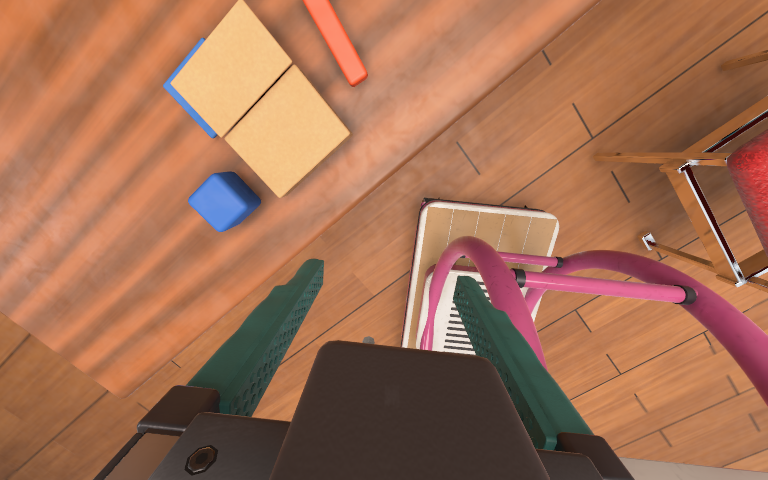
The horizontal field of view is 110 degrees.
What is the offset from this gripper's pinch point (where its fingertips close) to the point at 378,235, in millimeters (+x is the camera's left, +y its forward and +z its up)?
(28, 1023, 44)

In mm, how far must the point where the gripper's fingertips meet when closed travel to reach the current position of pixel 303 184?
269

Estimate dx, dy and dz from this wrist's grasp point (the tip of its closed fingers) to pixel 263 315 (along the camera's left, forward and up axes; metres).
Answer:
(0.050, -0.063, -0.004)

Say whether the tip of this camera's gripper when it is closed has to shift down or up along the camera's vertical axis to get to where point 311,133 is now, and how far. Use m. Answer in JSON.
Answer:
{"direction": "up", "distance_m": 0.158}

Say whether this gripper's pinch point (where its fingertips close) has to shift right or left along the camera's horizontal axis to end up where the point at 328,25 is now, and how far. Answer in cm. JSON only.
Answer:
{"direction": "left", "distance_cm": 6.7}

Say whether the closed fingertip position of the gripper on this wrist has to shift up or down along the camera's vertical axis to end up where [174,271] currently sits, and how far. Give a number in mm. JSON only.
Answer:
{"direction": "down", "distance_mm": 26}

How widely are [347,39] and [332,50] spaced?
0.069 ft

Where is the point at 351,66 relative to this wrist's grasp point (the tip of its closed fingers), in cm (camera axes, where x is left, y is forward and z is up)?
(4.2, 15.6, 23.1)

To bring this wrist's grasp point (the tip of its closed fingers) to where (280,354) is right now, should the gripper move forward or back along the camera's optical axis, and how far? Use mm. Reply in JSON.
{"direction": "back", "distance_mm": 64}

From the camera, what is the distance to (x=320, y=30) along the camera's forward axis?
1.030ft

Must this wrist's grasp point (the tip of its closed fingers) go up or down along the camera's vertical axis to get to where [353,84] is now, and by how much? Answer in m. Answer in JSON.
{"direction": "up", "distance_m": 0.215}

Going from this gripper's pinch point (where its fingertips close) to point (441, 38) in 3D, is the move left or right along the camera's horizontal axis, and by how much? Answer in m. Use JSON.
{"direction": "right", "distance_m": 0.066}

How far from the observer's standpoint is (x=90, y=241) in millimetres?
424

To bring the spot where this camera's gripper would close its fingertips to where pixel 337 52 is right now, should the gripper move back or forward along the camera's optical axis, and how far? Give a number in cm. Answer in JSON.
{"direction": "forward", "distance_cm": 15.2}

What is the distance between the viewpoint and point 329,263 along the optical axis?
123.9cm

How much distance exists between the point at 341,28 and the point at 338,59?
31mm

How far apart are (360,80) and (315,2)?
91mm

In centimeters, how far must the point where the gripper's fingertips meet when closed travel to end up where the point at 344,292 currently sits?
115.4

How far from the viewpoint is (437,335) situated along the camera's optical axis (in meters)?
1.021

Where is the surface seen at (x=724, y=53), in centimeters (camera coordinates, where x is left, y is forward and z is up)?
(-118.8, 94.4, 65.1)
